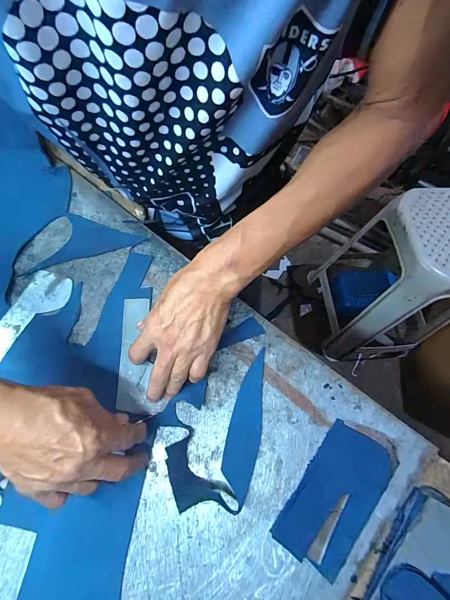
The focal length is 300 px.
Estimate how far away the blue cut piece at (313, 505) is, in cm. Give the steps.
Edges: (370, 438), (299, 561)
Actual span ≈ 15.0 cm
Span in pixels = √((370 - 299)² + (561 - 438)²) = 142 px
Distance from the camera = focal length × actual span / span in pixels = 300 × 15.0 / 142 = 31.7 cm
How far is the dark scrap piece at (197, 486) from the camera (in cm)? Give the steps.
Edges: (182, 439), (233, 514)
Actual span ≈ 9.5 cm
Span in pixels = √((233 - 182)² + (514 - 439)²) = 91 px
Distance from the camera = focal length × actual span / span in pixels = 300 × 9.5 / 91 = 31.3 cm
